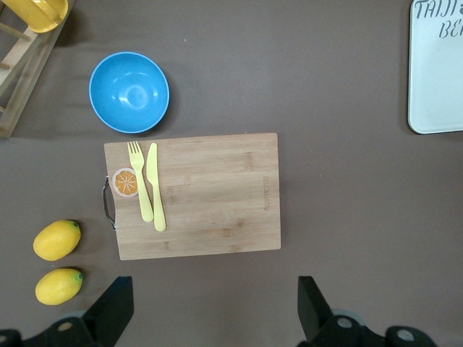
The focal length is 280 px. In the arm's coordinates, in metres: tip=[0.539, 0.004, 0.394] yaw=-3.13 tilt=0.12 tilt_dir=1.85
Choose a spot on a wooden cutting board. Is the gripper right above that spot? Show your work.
Wooden cutting board: pixel (219, 182)
Where the gripper would land: (222, 169)
Gap right in the picture ≈ -0.005 m
Gap up in the picture ≈ -0.025 m
Picture right, in the arm's axes = (cos(yaw), sin(yaw)) = (cos(-3.13), sin(-3.13)) = (-1.000, -0.012)
Picture up, in the arm's axes = (-sin(yaw), cos(yaw)) = (0.012, -1.000)
Move = gap right × picture right + gap up × picture up = -0.005 × (-1.000, -0.012) + (-0.025) × (0.012, -1.000) = (0.005, 0.025) m
New position = tip + move = (0.539, 0.004) + (0.005, 0.025) = (0.544, 0.029) m
Length of the move = √(0.005² + 0.025²) = 0.025 m
Lined up (within 0.02 m)? 0.025 ≥ 0.02, so no
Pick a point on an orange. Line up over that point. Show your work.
Orange: pixel (124, 180)
Where the gripper would land: (222, 169)
Gap right in the picture ≈ -0.186 m
Gap up in the picture ≈ -0.015 m
Picture right, in the arm's axes = (cos(yaw), sin(yaw)) = (cos(-3.13), sin(-3.13)) = (-1.000, -0.012)
Picture up, in the arm's axes = (-sin(yaw), cos(yaw)) = (0.012, -1.000)
Move = gap right × picture right + gap up × picture up = -0.186 × (-1.000, -0.012) + (-0.015) × (0.012, -1.000) = (0.186, 0.017) m
New position = tip + move = (0.539, 0.004) + (0.186, 0.017) = (0.725, 0.021) m
Length of the move = √(0.186² + 0.017²) = 0.187 m
Already lined up (within 0.02 m)? 0.187 ≥ 0.02, so no
